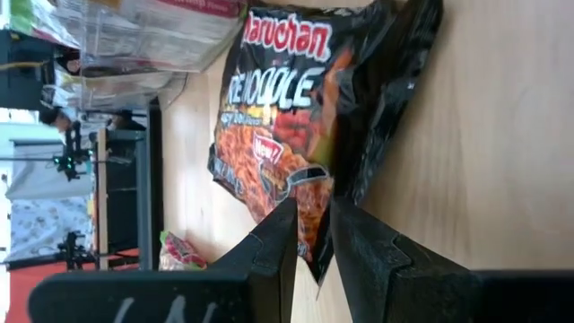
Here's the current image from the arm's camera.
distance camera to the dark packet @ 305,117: 12.3cm
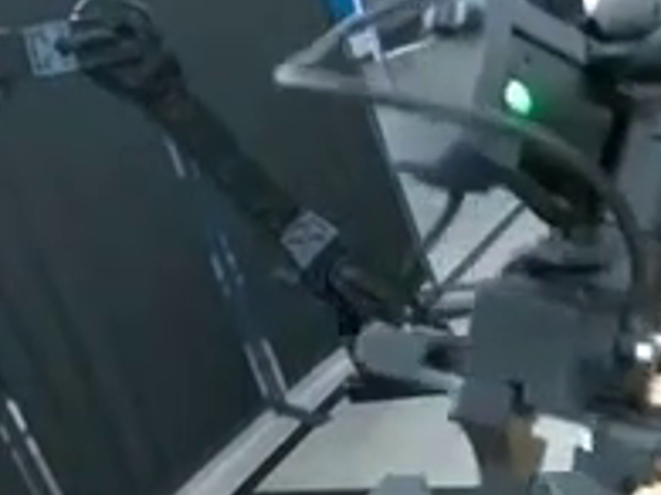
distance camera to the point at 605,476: 41.0cm
